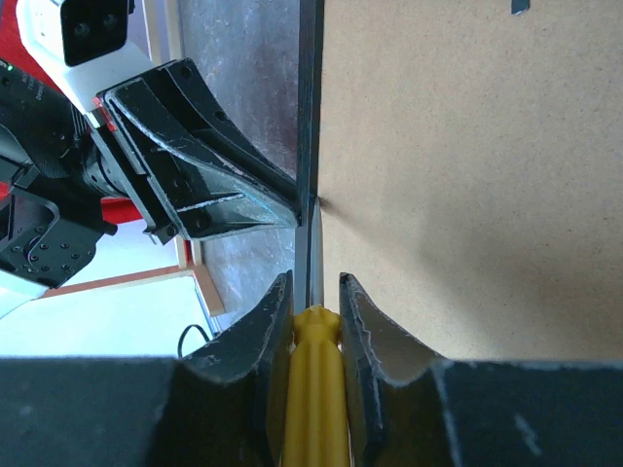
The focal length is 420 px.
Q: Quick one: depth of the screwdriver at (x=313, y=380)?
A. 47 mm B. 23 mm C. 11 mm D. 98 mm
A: D. 98 mm
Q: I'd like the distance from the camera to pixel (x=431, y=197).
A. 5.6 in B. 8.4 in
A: A. 5.6 in
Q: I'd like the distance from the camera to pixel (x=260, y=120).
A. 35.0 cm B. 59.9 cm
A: A. 35.0 cm
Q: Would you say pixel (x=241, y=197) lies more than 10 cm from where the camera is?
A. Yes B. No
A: A. Yes
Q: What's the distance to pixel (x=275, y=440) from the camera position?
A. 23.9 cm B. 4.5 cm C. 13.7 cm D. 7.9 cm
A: D. 7.9 cm
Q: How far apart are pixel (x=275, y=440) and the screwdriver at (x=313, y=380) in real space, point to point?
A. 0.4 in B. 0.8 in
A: B. 0.8 in
